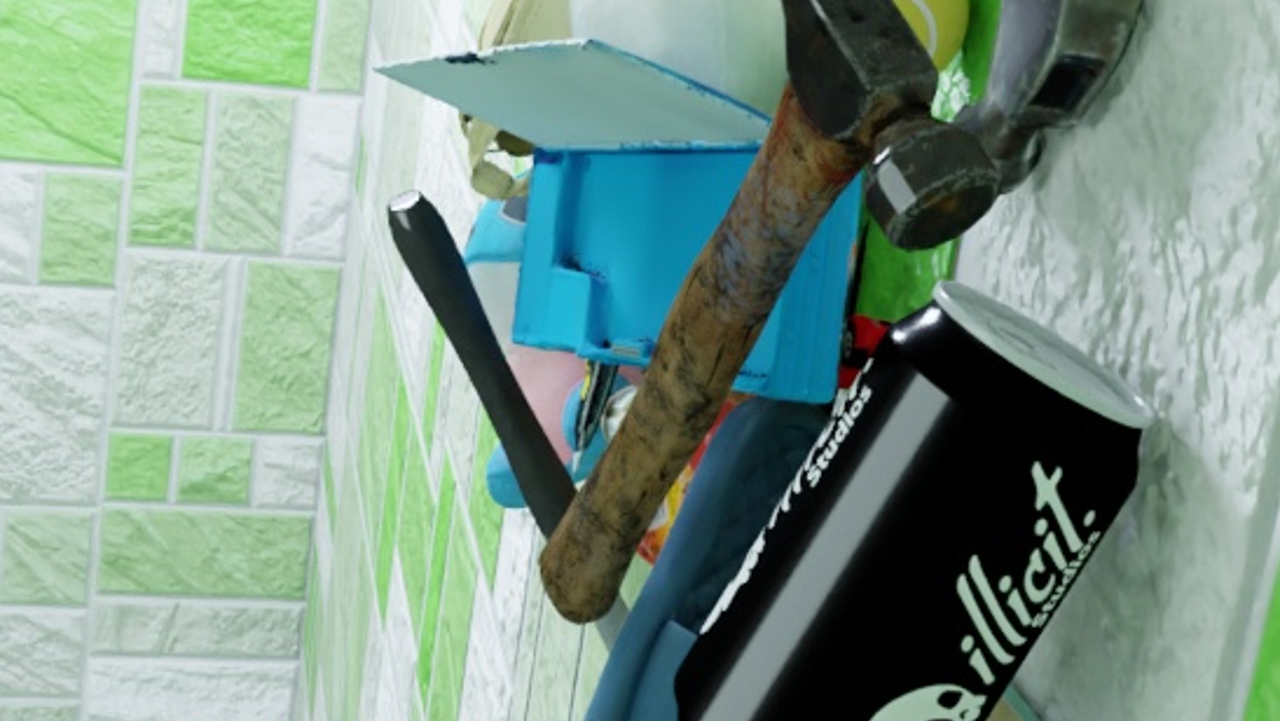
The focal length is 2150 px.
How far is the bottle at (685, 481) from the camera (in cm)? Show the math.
Endpoints: (738, 392), (640, 562)
Actual size ~ 8.6 cm
Size in pixels = sqrt((738 - 640)**2 + (562 - 392)**2) = 196 px
Depth = focal length * actual size / size in pixels = 2150 * 8.6 / 196 = 94.3 cm
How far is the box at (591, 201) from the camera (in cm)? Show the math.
Endpoints: (412, 90), (857, 189)
Actual size ~ 17.3 cm
Size in pixels = sqrt((857 - 412)**2 + (189 - 90)**2) = 456 px
Depth = focal length * actual size / size in pixels = 2150 * 17.3 / 456 = 81.6 cm
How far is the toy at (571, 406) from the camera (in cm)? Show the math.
Endpoints: (495, 202), (523, 507)
Actual size ~ 17.0 cm
Size in pixels = sqrt((523 - 495)**2 + (507 - 202)**2) = 306 px
Depth = focal length * actual size / size in pixels = 2150 * 17.0 / 306 = 119.4 cm
